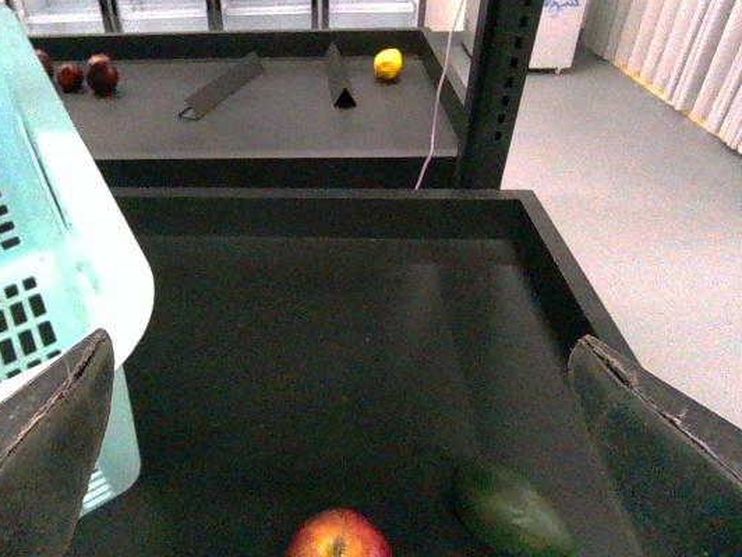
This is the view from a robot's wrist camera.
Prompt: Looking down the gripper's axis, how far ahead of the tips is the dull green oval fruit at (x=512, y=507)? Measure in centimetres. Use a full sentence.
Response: The forward distance from the fingertips along the approach axis to the dull green oval fruit at (x=512, y=507) is 18.1 cm.

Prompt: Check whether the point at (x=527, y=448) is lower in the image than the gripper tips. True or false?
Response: True.

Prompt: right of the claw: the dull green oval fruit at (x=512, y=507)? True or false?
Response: True

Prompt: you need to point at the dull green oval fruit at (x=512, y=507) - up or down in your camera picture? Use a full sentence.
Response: In the gripper's camera frame, the direction toward the dull green oval fruit at (x=512, y=507) is down.

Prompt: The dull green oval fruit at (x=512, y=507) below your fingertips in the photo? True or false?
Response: True.

